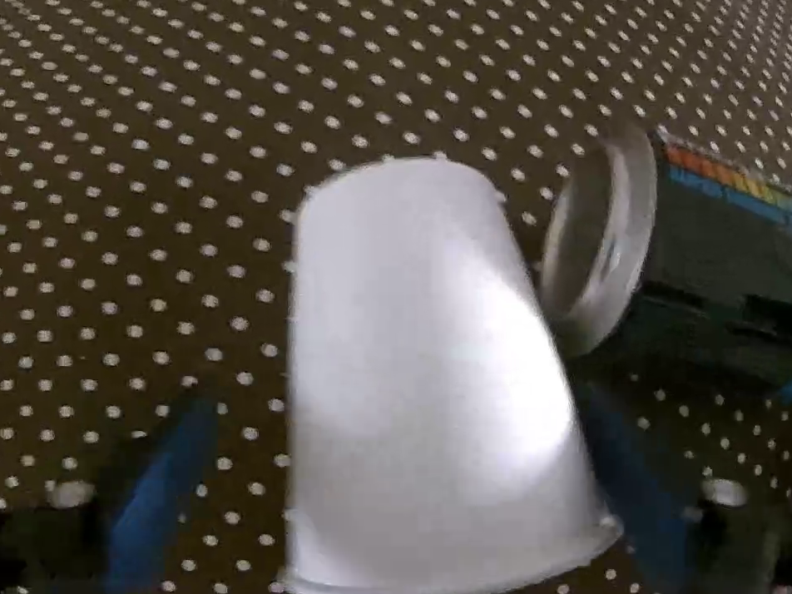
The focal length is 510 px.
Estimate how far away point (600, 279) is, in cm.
11.0
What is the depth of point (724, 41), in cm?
20.8
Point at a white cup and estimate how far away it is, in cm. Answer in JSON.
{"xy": [439, 469], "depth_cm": 8.3}
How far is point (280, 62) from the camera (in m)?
0.180
